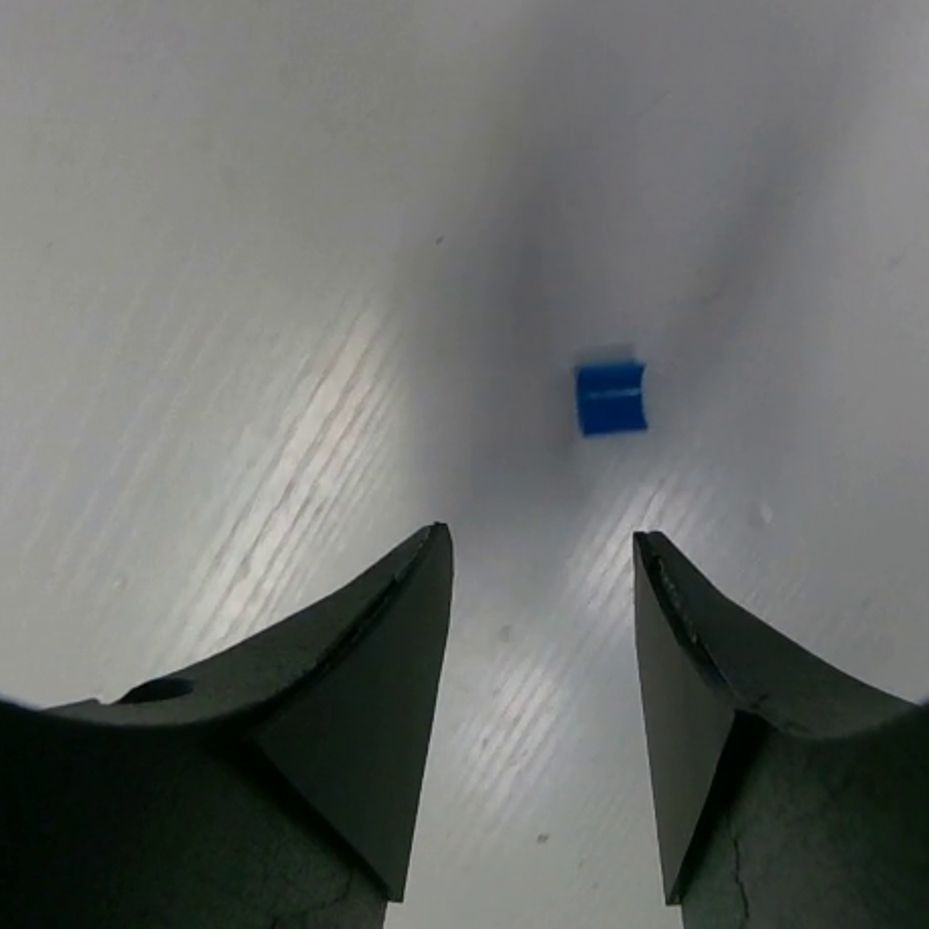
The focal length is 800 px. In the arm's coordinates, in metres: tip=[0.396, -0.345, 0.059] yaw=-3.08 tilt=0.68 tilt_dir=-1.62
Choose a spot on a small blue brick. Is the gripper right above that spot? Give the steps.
Small blue brick: at (611, 406)
Where the gripper would land: (532, 480)
Offset right in the image ≈ 0.018 m
Offset up in the image ≈ 0.019 m
Image right, in the arm's axes = (cos(yaw), sin(yaw)) = (cos(-3.08), sin(-3.08)) = (-0.998, -0.062)
Image up, in the arm's axes = (-sin(yaw), cos(yaw)) = (0.062, -0.998)
Move = offset right × image right + offset up × image up = 0.018 × (-0.998, -0.062) + 0.019 × (0.062, -0.998) = (-0.017, -0.020) m
Target = tip + move = (0.396, -0.345) + (-0.017, -0.020) = (0.379, -0.365) m
Distance to move = √((-0.017)² + (-0.020)²) = 0.026 m
Lined up (within 0.02 m)? 0.026 ≥ 0.02, so no
